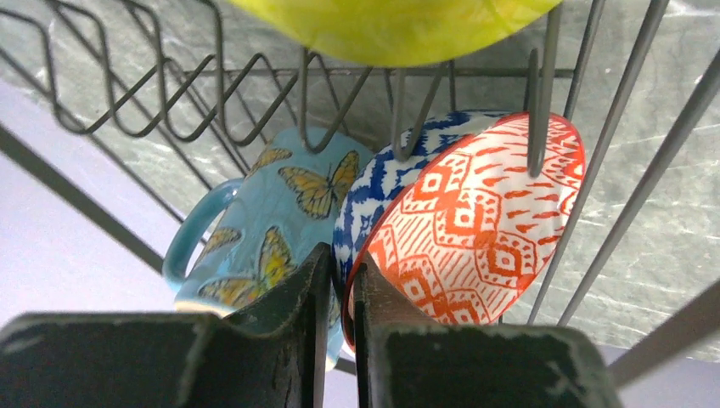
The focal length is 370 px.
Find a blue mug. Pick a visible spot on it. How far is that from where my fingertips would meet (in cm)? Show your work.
Where the fingertips would meet: at (344, 249), depth: about 14.9 cm
Blue mug: at (281, 203), depth: about 17.5 cm
Ahead = object depth - fingertip depth = 17.5 - 14.9 = 2.6 cm
Right of the fingertips: about -3.1 cm
Down from the fingertips: about -1.9 cm
Straight-line distance = sqrt(ahead^2 + right^2 + down^2) = sqrt(2.6^2 + (-3.1)^2 + (-1.9)^2) = 4.5 cm
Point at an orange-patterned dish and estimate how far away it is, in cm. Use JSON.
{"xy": [461, 242], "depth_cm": 17.7}
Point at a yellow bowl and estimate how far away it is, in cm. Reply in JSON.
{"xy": [383, 33], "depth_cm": 7.9}
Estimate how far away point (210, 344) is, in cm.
3.3
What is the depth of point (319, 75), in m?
0.21
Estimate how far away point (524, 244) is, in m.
0.17
